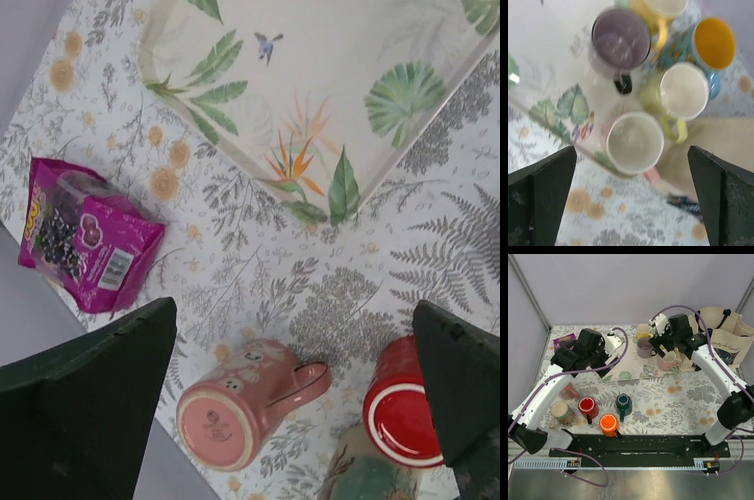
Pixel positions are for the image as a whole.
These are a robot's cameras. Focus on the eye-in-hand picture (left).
[request] What is the depth gap between the gripper fingertips and the pink mug at <236, 415>, along the approach direction only?
[reply] 0.035 m
[request] Would the gripper still be short of the purple packet at <88, 234> after advancing 0.3 m in the direction it points? Return a boolean.
[reply] false
[request] Should the jaws be shifted right to match up with the purple packet at <88, 234>? Return a boolean.
[reply] false
[request] The pink mug at <236, 415> left of the gripper? Return a boolean.
[reply] true
